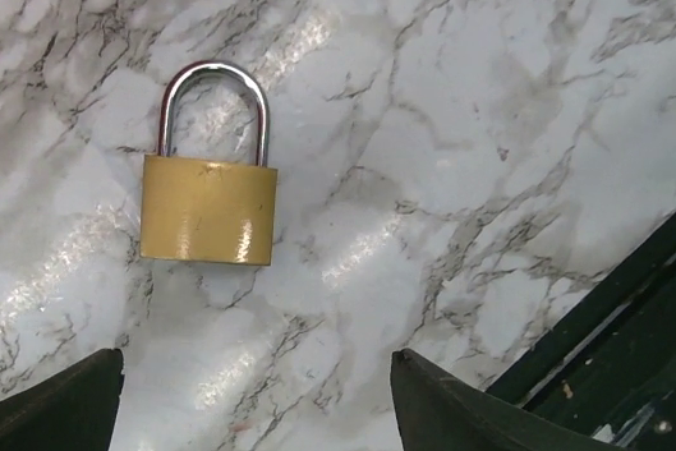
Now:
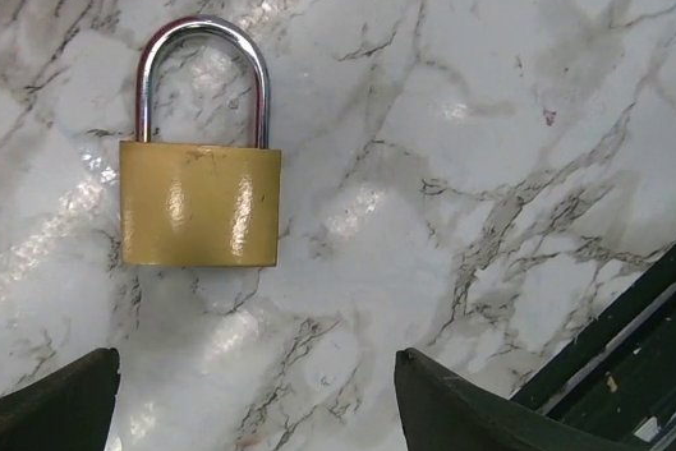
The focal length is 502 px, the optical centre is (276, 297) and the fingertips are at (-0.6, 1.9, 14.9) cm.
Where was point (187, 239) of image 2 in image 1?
[195, 238]
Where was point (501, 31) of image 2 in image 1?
[460, 83]
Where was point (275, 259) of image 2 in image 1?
[269, 261]
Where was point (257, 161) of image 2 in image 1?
[257, 176]
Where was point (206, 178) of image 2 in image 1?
[214, 188]
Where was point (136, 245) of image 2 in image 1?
[152, 242]
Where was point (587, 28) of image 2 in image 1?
[531, 84]
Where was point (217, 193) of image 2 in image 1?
[223, 201]
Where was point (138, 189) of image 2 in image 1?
[157, 195]
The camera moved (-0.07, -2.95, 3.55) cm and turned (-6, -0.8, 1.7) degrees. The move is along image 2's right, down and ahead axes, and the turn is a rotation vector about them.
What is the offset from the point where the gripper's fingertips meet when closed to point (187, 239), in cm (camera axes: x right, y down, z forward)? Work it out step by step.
In image 1: (195, 238)
Lens distortion: small
Without the rotation = (195, 238) rotated by (6, 0.8, -1.7) degrees = (198, 186)
Shift in y = 186 - 239 = -53 px
Pixels from centre = 186 - 297 = -111 px
Depth = (focal length * move down - pixels from centre * move ahead) / shift = (502 * (-2.95) - (-111) * 3.55) / (-53) = (-1480.9 - (-394.05)) / (-53) = -1086.85 / (-53) = 20.5 cm
Right of the camera = (x - centre x) * depth / focal length = (187 - 276) * 20.5 / 502 = -3.6 cm
Down from the camera = (y - centre y) * depth / focal length = (239 - 297) * 20.5 / 502 = -2.4 cm
Offset = (right, down, depth) - fingertips = (-3.6, -2.4, 20.5) - (-0.6, 1.9, 14.9) = (-3.0, -4.3, 5.6) cm
Would the fingertips close on that exact spot? no
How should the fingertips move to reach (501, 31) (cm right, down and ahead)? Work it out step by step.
In image 1: (460, 83)
Lens distortion: small
Without the rotation = (460, 83) rotated by (6, 0.8, -1.7) degrees = (470, 10)
Shift in x = 470 - 501 = -31 px
Pixels from centre = 470 - 276 = 194 px
Depth = (focal length * move right - pixels from centre * move ahead) / shift = (502 * (-0.07) - 194 * 3.55) / (-31) = (-35.14 - 688.7) / (-31) = -723.84 / (-31) = 23.3 cm
Right of the camera: about 10.6 cm
Down from the camera: about -12.5 cm
Offset = (right, down, depth) - fingertips = (10.6, -12.5, 23.3) - (-0.6, 1.9, 14.9) = (11.2, -14.4, 8.4) cm
Would the fingertips close on that exact spot? no
